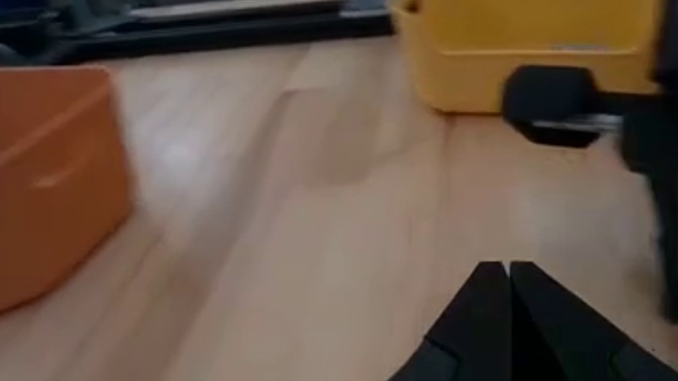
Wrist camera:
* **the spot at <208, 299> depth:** 312 millimeters
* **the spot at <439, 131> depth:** 413 millimeters
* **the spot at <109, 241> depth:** 373 millimeters
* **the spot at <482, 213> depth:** 325 millimeters
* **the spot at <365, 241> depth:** 327 millimeters
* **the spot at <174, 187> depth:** 413 millimeters
